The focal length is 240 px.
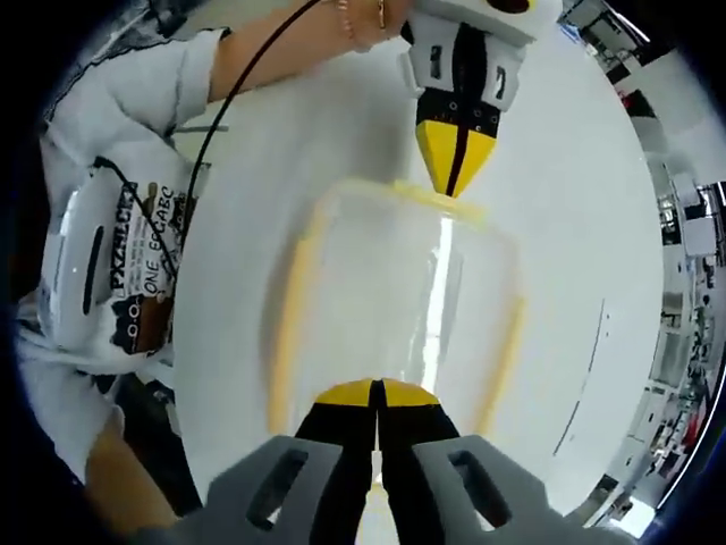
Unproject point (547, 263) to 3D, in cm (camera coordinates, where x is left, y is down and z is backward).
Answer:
(-21.3, -1.6, -24.3)

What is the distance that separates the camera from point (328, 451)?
0.052m

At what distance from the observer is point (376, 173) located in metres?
0.213

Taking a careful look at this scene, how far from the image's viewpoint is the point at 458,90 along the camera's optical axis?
4.42 inches

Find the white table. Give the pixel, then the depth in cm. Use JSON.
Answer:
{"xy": [567, 204], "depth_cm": 25.6}

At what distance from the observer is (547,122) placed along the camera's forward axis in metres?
0.262

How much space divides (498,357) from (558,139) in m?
0.366

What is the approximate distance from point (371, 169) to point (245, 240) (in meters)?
0.135

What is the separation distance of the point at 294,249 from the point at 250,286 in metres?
0.053

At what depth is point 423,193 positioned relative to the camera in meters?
0.219

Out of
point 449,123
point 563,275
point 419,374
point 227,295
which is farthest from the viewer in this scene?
point 563,275

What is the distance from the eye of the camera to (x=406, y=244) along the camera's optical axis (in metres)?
0.215

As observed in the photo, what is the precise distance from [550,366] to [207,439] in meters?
0.442

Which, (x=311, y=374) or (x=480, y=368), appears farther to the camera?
(x=480, y=368)

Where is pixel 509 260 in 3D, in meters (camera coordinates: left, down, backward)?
(-0.146, -0.018, -0.233)

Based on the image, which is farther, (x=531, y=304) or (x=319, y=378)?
(x=531, y=304)

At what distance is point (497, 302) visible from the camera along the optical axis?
8.99 inches

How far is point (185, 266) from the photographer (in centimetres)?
18.3
